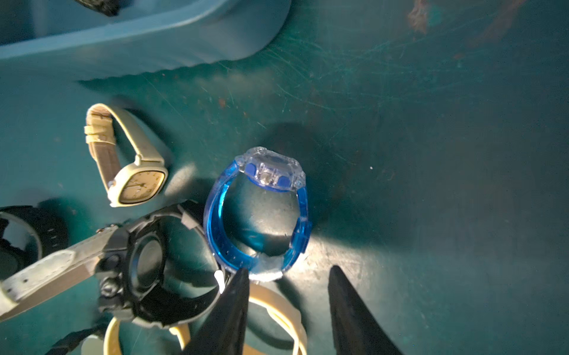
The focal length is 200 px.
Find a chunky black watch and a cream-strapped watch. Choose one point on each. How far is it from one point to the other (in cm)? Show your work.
Chunky black watch: at (135, 297), depth ≈ 12.3 cm
Cream-strapped watch: at (133, 184), depth ≈ 13.9 cm
Offset across the image ≈ 6.6 cm
Depth offset = 13.9 − 12.3 = 1.6 cm
Straight-line distance = √(offset across the image² + depth offset²) = √(6.6² + 1.6²) = 6.8 cm
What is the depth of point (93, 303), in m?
0.187
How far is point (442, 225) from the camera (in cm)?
12.5
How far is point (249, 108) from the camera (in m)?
0.145
